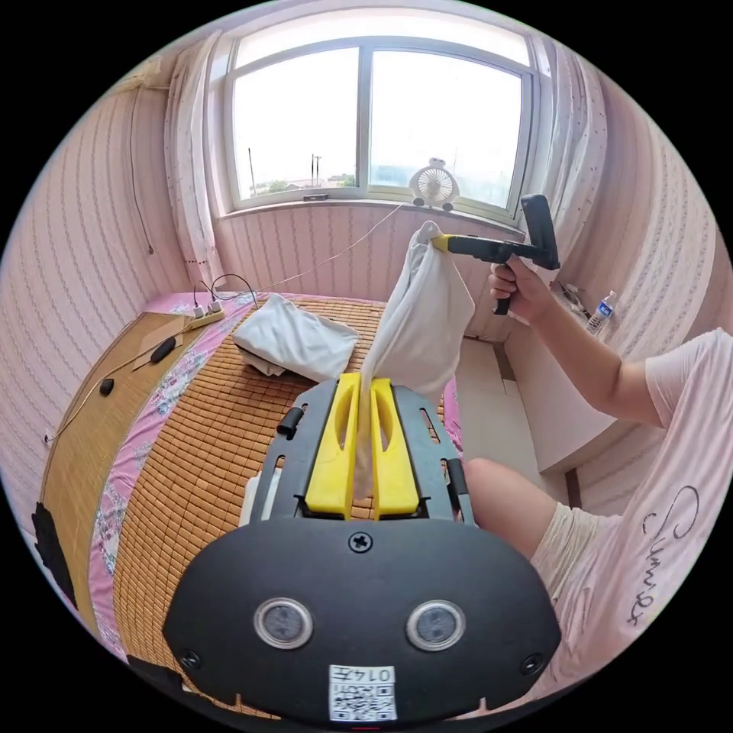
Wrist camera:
Q: depth from camera for the spot at (504, 434)
A: 113.0 cm
Q: Give me the range from the camera to the spot at (382, 535).
A: 4.7 cm
Q: So how far is the spot at (495, 371) from the spot at (478, 275)?
A: 70.5 cm
Q: I want to know how far the spot at (401, 562) is from the spot at (504, 434).
A: 139.8 cm
Q: How far does the camera sit from the spot at (401, 562)?
A: 4.1 cm
Q: Tell me: the spot at (322, 301) or the spot at (495, 371), which is nearer the camera?
A: The spot at (322, 301)
Q: I'd like the distance from the camera to the spot at (478, 275).
A: 123.4 cm
Q: Can you tell how far the spot at (516, 347) is from the camera?
A: 140.7 cm
